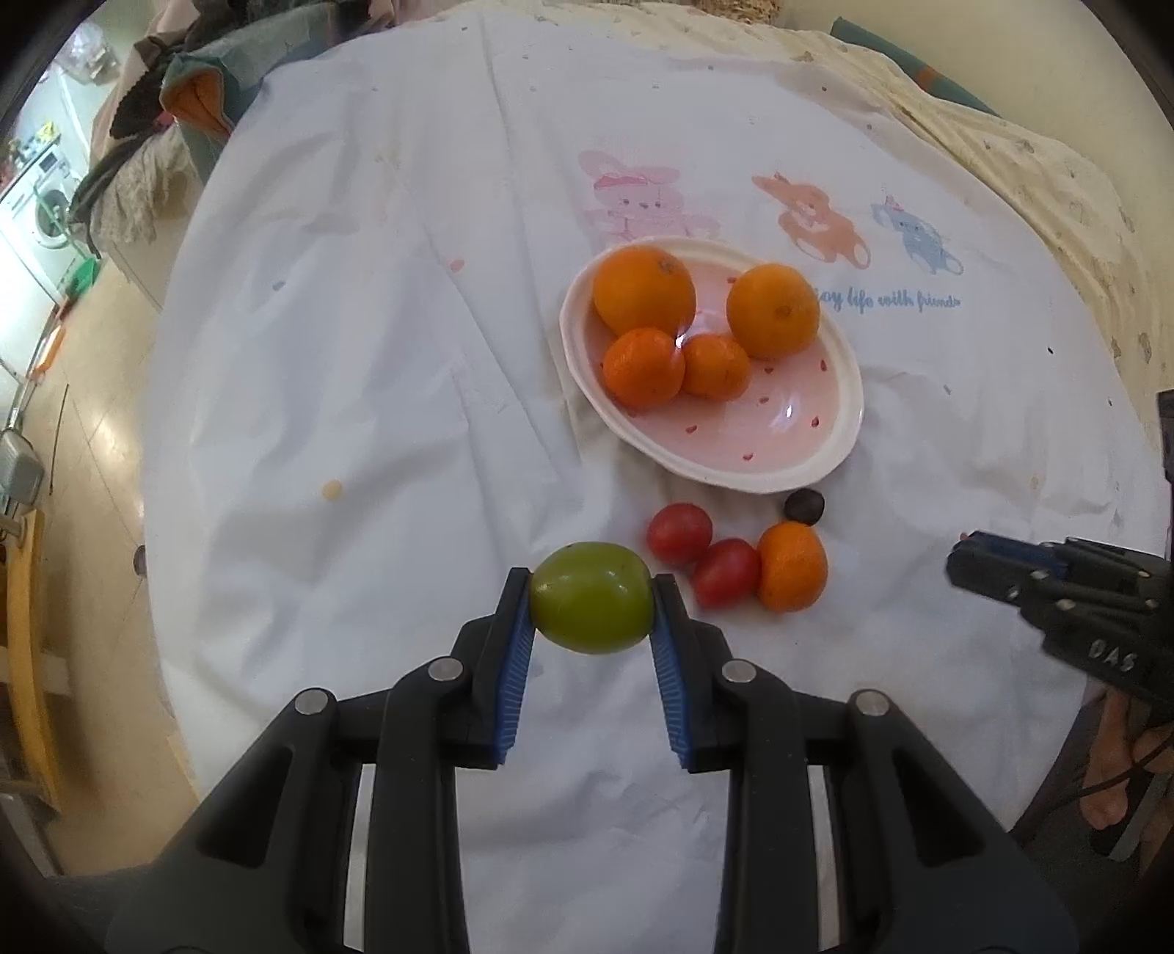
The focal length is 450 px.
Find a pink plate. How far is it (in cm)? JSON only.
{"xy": [792, 428], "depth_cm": 26.0}
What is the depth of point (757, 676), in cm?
7.5
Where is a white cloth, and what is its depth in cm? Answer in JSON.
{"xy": [397, 220], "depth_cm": 27.6}
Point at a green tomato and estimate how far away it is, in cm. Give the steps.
Location: (588, 591)
Edge pixels: (530, 598), (652, 598)
Size in the image = 652 - 530 = 122 px
True size ≈ 3.0 cm
Depth = focal length * true size / size in the image = 450 * 3.0 / 122 = 11.1 cm
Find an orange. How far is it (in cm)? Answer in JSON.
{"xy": [772, 306], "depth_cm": 24.2}
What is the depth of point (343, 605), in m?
0.175
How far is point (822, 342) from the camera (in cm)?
27.8
